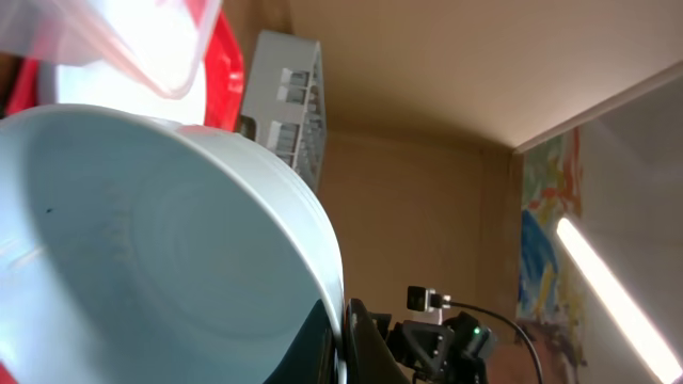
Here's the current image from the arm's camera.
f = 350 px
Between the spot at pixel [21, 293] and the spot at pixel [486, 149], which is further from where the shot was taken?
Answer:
spot at pixel [486, 149]
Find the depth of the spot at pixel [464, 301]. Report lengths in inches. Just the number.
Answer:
43.9
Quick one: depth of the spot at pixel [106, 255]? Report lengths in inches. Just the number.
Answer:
5.2
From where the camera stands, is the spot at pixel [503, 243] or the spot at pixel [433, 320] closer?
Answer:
spot at pixel [433, 320]
